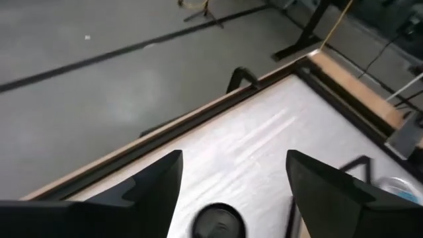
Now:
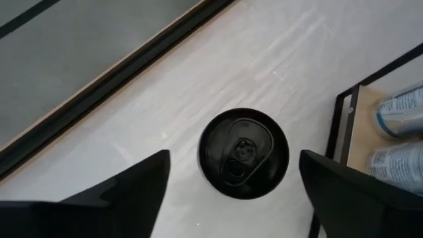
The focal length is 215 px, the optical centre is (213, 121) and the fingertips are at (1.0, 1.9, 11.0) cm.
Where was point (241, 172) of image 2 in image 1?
out of view
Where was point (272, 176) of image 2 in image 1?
out of view
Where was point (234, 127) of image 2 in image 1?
[215, 215]
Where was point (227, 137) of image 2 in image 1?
[210, 221]
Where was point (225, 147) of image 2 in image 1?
[208, 229]
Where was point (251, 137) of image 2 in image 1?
[225, 222]
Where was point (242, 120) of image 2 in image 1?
[220, 211]
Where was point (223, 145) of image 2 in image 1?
[207, 227]
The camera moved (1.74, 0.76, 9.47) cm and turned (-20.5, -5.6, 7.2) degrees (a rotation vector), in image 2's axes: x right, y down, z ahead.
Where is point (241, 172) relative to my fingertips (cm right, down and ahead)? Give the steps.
In image 1: out of view, so can't triangulate
Depth by eye ≈ 12.4 cm
Right of the camera = (x − centre x) × depth ÷ focal length = (241 − 213) × 12.4 ÷ 215 = 1.6 cm
Down from the camera = (y − centre y) × depth ÷ focal length = (172 − 121) × 12.4 ÷ 215 = 2.9 cm
From the fingertips = (right, down, depth) − fingertips = (1.6, 2.9, 12.4) − (1.0, 1.9, 11.0) = (0.6, 1.0, 1.4) cm
Between the fingers? maybe
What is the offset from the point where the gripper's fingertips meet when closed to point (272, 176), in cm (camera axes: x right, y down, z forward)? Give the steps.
In image 1: out of view, so can't triangulate
Depth by eye ≈ 12.4 cm
Right of the camera = (x − centre x) × depth ÷ focal length = (272 − 213) × 12.4 ÷ 215 = 3.4 cm
Down from the camera = (y − centre y) × depth ÷ focal length = (176 − 121) × 12.4 ÷ 215 = 3.2 cm
From the fingertips = (right, down, depth) − fingertips = (3.4, 3.2, 12.4) − (1.0, 1.9, 11.0) = (2.4, 1.3, 1.4) cm
Between the fingers? maybe
